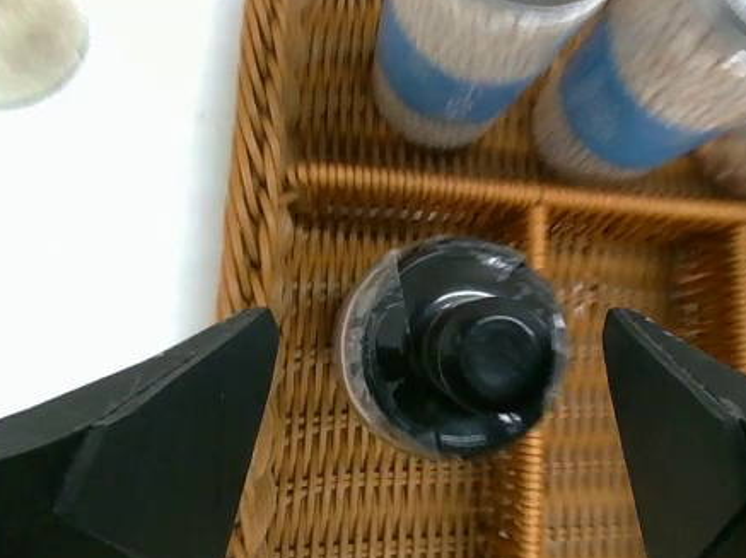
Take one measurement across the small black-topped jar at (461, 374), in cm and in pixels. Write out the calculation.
True span ~ 5.5 cm
Edge pixels: (420, 243), (486, 451)
Apparent span = sqrt((486 - 420)**2 + (451 - 243)**2) = 218 px
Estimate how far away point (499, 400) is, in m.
0.14
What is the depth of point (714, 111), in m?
0.20
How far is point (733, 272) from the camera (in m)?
0.26
